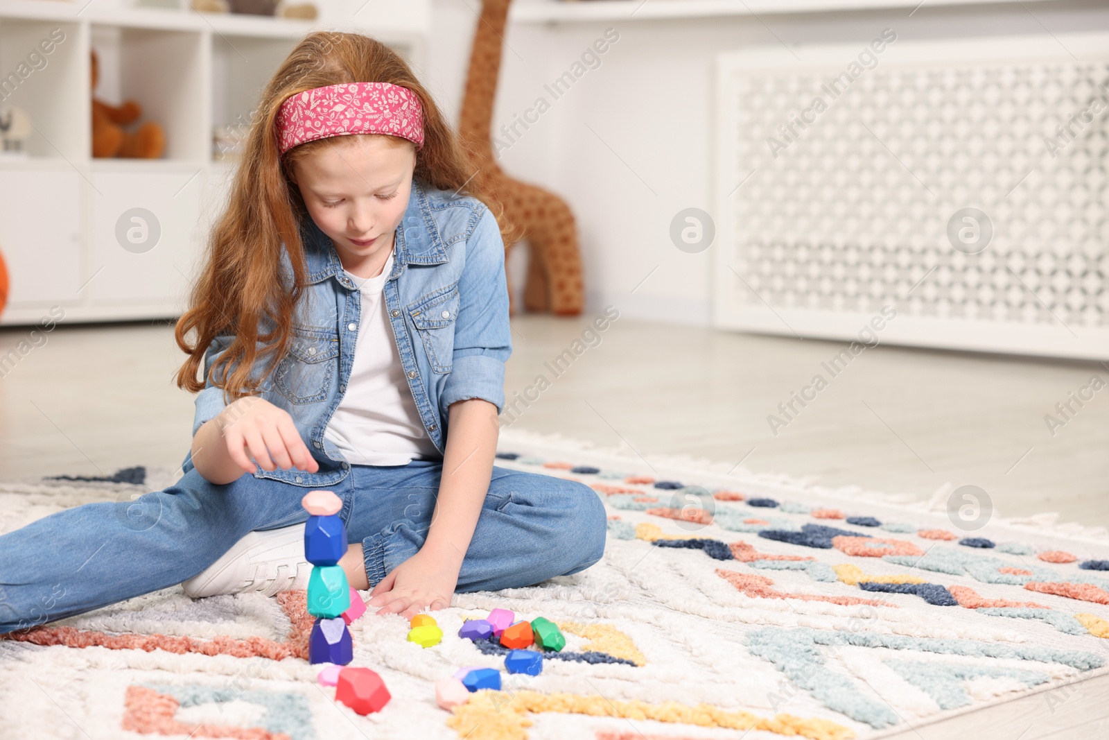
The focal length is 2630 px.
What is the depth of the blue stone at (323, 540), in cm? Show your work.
Edge pixels: (326, 515), (326, 566)
True span: about 4.6 cm
Apparent span = 566 - 515 = 51 px
Depth = focal length * true span / apparent span = 2630 * 4.6 / 51 = 237.2 cm
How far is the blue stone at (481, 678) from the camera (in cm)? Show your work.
Edge pixels: (462, 681), (500, 678)
True span: about 3.5 cm
Apparent span = sqrt((500 - 462)^2 + (681 - 678)^2) = 38 px
Depth = focal length * true span / apparent span = 2630 * 3.5 / 38 = 242.2 cm
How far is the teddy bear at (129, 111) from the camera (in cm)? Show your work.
Edge pixels: (93, 49), (94, 157)
True span: about 26.1 cm
Apparent span = sqrt((94 - 93)^2 + (157 - 49)^2) = 108 px
Depth = focal length * true span / apparent span = 2630 * 26.1 / 108 = 635.6 cm
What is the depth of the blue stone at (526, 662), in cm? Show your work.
Edge pixels: (504, 660), (542, 664)
True span: about 3.5 cm
Apparent span = sqrt((542 - 504)^2 + (664 - 660)^2) = 38 px
Depth = focal length * true span / apparent span = 2630 * 3.5 / 38 = 242.2 cm
